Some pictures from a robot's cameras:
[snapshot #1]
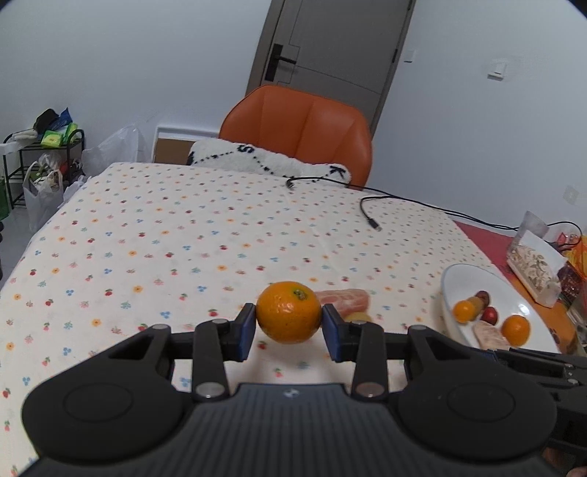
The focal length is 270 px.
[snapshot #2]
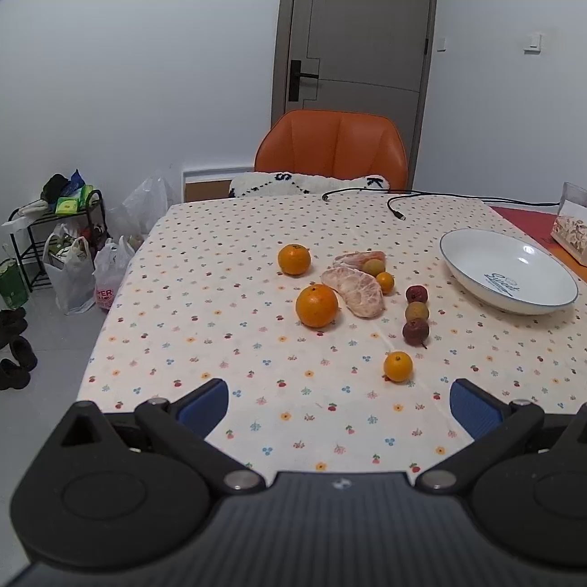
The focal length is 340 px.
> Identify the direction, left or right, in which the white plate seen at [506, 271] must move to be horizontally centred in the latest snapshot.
left
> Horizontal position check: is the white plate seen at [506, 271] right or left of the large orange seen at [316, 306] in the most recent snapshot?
right
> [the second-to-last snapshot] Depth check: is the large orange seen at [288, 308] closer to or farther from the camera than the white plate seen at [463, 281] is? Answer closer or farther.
closer
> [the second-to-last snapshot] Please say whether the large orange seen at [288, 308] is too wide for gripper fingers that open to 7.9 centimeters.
no
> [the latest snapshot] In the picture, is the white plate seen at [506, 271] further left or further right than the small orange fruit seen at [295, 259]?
right
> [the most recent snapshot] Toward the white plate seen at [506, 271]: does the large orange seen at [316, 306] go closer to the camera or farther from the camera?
farther
